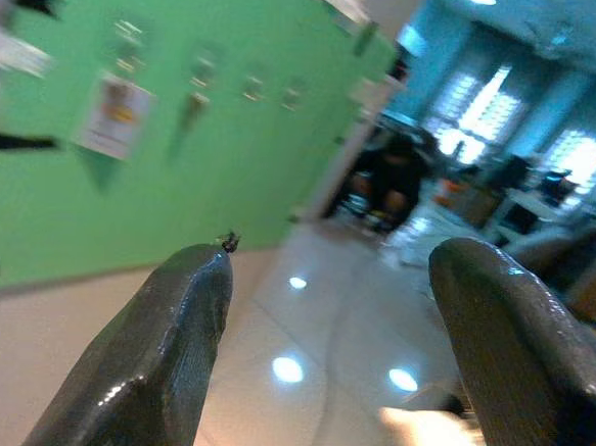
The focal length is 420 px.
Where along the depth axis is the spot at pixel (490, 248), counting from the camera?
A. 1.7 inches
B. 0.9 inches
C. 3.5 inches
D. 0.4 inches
C.
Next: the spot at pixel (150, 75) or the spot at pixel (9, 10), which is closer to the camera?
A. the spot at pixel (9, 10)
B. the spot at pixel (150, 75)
A.
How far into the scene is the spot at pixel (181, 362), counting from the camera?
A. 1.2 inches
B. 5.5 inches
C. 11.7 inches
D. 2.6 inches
D.
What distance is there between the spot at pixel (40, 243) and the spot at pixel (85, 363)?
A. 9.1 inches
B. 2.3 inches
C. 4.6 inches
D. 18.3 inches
D.
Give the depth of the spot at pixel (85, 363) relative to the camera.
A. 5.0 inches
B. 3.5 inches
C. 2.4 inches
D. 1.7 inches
C.
